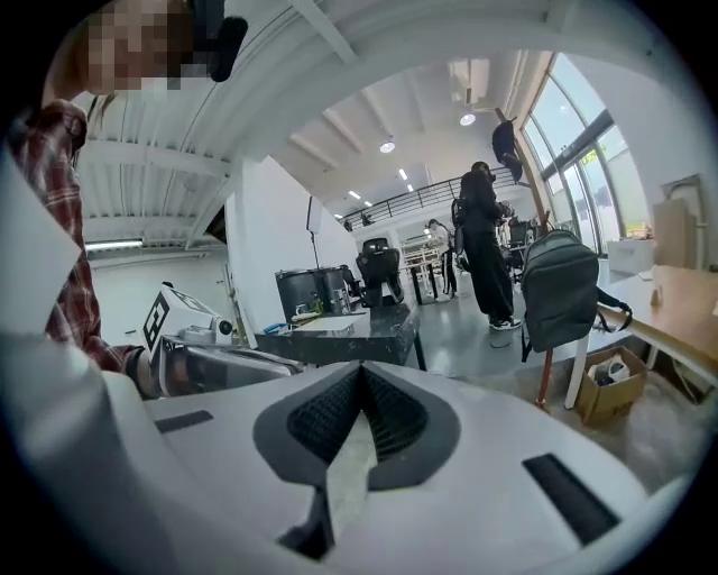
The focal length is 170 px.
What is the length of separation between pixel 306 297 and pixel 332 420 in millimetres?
2290

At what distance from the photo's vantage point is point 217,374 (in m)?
0.098

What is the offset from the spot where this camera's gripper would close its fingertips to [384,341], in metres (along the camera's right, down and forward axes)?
(0.092, 0.172, 0.499)

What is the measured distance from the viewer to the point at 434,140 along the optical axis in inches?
187.43

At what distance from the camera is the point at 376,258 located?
1904 mm

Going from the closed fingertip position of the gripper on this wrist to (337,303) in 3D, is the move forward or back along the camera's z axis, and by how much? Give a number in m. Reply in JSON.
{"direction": "forward", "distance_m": 1.110}

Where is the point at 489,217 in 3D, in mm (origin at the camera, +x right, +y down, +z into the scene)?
(1111, -555, 1210)

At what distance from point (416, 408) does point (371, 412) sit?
0.046m

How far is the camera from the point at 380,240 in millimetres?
1930

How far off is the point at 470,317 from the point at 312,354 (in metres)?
1.970

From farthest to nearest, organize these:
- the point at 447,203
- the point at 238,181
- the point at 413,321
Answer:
1. the point at 447,203
2. the point at 238,181
3. the point at 413,321

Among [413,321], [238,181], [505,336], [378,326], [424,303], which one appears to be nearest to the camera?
[378,326]

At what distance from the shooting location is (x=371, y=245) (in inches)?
76.02

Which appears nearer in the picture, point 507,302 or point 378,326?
point 378,326

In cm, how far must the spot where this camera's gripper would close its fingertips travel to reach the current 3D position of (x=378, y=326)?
66.2

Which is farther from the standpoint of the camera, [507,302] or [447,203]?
[447,203]

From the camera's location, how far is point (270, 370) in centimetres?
10.9

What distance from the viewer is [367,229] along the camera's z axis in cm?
688.6

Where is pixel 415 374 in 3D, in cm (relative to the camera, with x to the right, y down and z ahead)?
(3.0, 5.1, 8.4)

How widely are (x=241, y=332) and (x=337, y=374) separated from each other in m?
3.557

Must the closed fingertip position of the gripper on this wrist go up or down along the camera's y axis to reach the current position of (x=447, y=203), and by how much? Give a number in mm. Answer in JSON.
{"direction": "up", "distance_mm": 2872}

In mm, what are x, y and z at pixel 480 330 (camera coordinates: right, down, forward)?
(1211, 500, 1477)

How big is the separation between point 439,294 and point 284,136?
3610 mm

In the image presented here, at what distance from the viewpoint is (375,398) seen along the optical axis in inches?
3.57

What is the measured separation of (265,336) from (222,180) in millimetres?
2152

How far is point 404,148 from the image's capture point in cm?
507.7

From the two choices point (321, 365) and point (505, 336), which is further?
point (505, 336)
